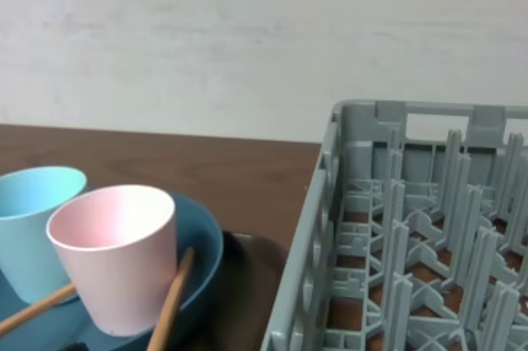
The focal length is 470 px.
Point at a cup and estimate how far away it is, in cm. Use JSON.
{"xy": [113, 226], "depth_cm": 32.8}
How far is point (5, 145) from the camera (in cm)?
61.5
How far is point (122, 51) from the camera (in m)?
0.602
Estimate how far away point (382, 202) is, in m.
0.472
